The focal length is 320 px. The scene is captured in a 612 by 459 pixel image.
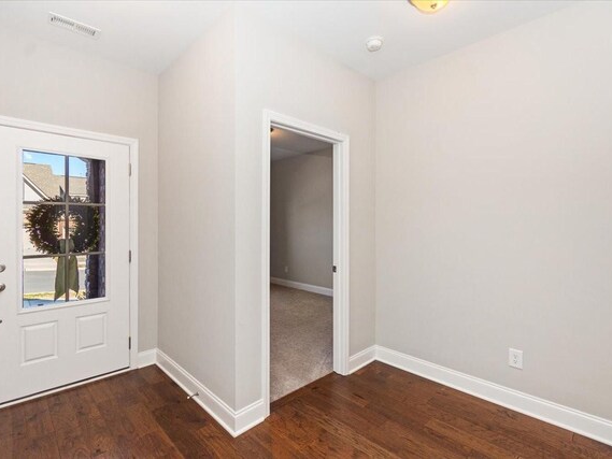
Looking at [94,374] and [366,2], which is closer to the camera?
[366,2]

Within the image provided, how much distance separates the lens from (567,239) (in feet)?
7.13

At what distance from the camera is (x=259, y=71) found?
219 centimetres

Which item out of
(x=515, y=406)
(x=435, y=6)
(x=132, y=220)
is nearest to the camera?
(x=435, y=6)

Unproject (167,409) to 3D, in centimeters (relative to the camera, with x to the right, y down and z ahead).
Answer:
(-102, 131, 230)

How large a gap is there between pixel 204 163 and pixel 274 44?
100 cm

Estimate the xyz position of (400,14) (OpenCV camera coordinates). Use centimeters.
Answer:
(65, -149, 221)

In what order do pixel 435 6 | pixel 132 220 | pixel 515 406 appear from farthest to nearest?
1. pixel 132 220
2. pixel 515 406
3. pixel 435 6

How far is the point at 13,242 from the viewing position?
7.58 ft

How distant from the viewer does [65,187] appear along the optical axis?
255 cm

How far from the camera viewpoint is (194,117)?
2.50m

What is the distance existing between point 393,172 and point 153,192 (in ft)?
7.62

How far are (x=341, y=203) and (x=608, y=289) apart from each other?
1.89m

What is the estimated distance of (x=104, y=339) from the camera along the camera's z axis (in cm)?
274

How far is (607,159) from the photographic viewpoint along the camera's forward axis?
2.03 meters

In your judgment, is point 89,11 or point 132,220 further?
point 132,220

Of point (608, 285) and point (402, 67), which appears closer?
point (608, 285)

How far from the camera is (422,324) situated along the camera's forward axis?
2.89 meters

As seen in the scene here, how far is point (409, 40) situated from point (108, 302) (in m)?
3.35

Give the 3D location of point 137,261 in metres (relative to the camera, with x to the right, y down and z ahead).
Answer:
(-1.58, 0.30, 2.92)

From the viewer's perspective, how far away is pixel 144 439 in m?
1.98

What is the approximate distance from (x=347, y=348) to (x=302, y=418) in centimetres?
80

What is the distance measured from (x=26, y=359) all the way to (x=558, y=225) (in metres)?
4.00
